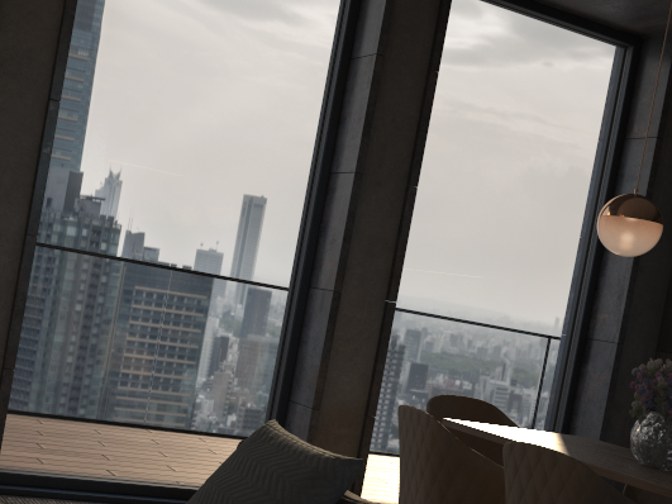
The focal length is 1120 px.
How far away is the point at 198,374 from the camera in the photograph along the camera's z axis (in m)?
5.60

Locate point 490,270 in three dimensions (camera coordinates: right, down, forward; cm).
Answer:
(87, 11, 646)

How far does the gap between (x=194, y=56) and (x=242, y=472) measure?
121 inches

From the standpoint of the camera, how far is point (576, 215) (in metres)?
6.75

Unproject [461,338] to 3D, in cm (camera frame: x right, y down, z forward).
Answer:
(71, 49, 639)

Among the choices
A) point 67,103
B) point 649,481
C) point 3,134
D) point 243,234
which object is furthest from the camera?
point 243,234

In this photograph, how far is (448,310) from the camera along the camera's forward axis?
249 inches

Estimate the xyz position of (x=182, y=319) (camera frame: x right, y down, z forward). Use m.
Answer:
(-0.77, 0.34, 5.54)

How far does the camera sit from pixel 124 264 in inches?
212

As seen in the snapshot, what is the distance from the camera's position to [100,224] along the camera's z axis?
5.31 m

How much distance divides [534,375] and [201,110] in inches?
101

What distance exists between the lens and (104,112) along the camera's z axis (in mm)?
5299

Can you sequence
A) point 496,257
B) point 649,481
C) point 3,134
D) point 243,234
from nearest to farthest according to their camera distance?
point 649,481, point 3,134, point 243,234, point 496,257

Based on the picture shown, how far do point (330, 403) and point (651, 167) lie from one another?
2.39 m

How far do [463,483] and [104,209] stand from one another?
2.41m

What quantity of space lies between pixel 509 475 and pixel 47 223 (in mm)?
2696

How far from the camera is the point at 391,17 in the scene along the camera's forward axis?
18.8ft

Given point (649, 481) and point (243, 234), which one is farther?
point (243, 234)

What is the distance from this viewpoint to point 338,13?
5.90 meters

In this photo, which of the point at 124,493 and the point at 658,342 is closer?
the point at 124,493

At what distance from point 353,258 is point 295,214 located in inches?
15.7

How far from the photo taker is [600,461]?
3.88 metres

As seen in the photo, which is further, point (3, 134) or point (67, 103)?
point (67, 103)
